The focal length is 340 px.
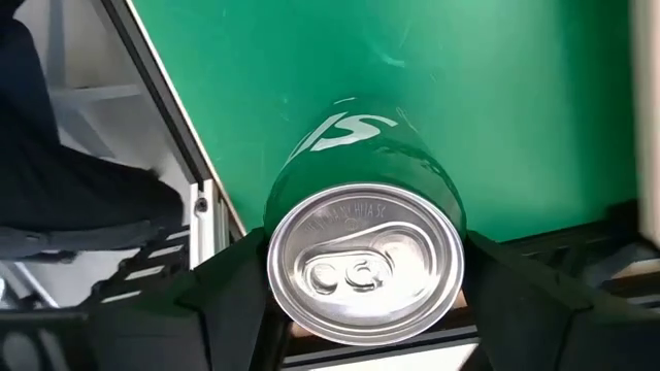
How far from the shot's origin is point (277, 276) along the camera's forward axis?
9.4 cm

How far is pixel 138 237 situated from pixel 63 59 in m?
0.725

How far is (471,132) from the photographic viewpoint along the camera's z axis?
0.708 feet

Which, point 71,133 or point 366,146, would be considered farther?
point 71,133

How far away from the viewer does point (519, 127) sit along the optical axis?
21.2 cm

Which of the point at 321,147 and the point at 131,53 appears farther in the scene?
the point at 131,53

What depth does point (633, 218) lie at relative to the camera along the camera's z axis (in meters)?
0.221

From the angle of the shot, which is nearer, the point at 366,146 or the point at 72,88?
the point at 366,146

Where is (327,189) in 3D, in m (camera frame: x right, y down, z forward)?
(-0.002, 0.000, 0.087)

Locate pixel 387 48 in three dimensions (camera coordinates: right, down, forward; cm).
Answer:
(3.1, -8.3, 19.9)

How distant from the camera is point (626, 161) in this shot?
0.700 ft

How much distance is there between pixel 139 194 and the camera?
2.258ft

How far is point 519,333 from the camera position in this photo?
7.6cm

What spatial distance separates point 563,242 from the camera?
0.745 feet

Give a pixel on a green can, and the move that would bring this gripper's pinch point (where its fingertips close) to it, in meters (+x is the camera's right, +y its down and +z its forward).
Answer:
(355, 155), offset (-0.004, -0.028, -0.011)

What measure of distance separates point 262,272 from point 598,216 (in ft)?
0.801

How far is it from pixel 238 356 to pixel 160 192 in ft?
2.391

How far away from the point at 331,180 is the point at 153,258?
0.369m
